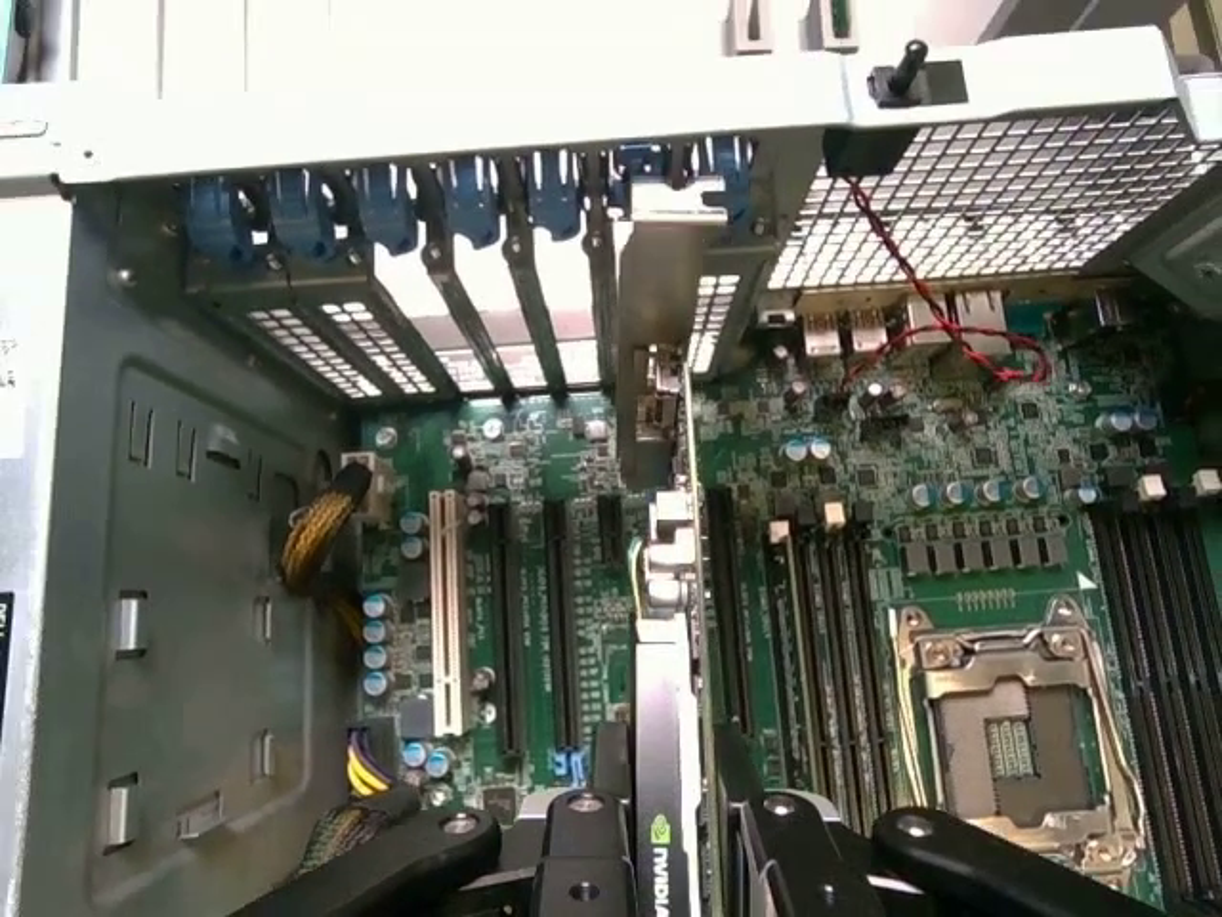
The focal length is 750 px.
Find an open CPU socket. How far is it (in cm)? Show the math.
Location: (1011, 726)
Endpoints: (904, 755), (1119, 738)
Apparent span = √((1119 − 904)² + (755 − 738)²) = 216 px
True span ≈ 7.7 cm
Distance = focal length × true span / apparent span = 750 × 7.7 / 216 = 26.7 cm
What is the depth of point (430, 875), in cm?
8.6
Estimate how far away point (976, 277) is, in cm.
26.3
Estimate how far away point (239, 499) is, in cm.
21.4
